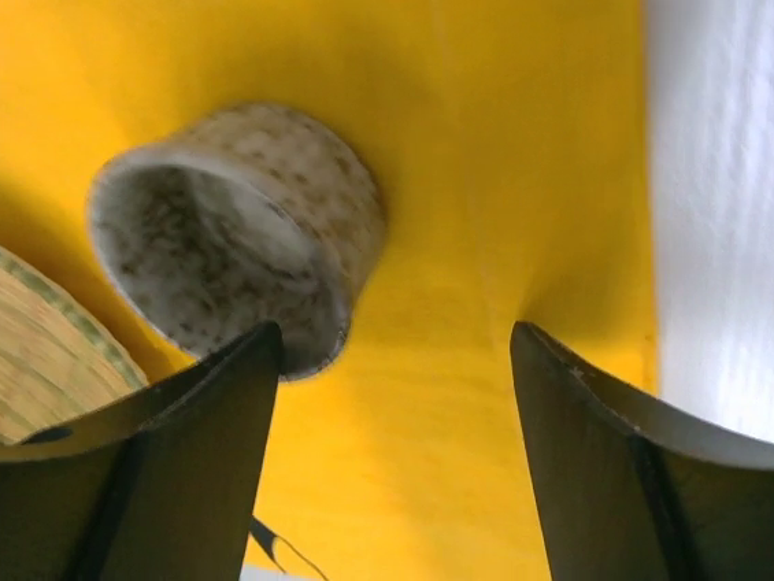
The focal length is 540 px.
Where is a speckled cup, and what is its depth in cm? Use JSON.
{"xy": [234, 224], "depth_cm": 14.6}
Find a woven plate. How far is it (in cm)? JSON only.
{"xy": [48, 365], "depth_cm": 25.6}
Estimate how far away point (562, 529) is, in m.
0.097
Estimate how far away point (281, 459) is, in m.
0.251
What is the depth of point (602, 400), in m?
0.089
